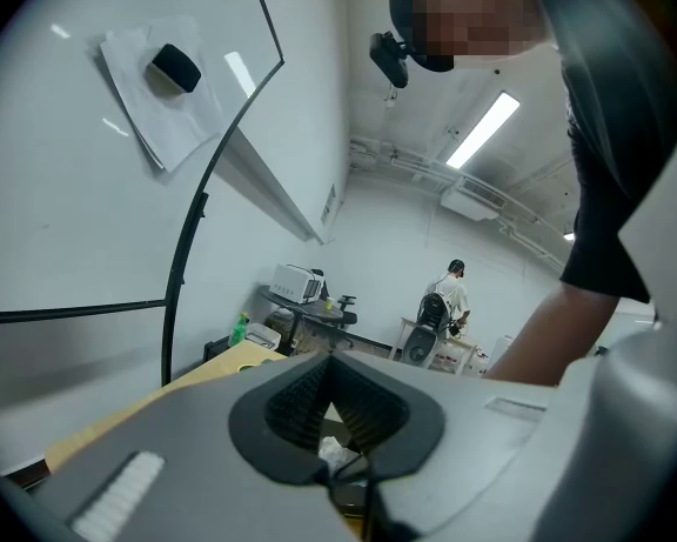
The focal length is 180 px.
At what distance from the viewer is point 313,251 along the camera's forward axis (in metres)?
2.968

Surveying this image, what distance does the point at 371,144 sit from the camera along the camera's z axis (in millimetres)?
2352

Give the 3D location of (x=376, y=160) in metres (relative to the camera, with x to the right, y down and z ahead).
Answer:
(0.675, -1.934, 2.771)

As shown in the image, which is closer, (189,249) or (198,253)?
(189,249)

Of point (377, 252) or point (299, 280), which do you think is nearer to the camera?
point (299, 280)

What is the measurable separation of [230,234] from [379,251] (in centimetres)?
257.8

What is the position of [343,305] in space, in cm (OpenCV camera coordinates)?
(9.0, 57.7, 295.8)

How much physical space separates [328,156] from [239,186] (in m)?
1.251

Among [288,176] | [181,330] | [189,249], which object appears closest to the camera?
[189,249]

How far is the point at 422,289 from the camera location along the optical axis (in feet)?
10.091

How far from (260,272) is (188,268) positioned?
0.768 metres

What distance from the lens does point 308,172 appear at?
4.578 feet

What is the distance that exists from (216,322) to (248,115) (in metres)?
1.231

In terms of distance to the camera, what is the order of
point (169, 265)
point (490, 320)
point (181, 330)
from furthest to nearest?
point (490, 320), point (181, 330), point (169, 265)

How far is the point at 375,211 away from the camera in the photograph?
10.401 feet

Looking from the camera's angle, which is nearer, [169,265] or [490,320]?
[169,265]

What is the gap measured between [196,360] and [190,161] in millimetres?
1195

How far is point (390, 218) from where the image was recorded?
315.0cm

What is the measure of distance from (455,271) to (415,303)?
1273mm

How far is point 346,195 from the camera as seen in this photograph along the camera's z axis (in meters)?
3.211

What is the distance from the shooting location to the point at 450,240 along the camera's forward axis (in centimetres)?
307.8

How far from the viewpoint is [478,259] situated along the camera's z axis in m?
3.034

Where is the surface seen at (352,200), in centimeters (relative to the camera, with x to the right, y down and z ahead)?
(25.8, -133.2, 320.1)
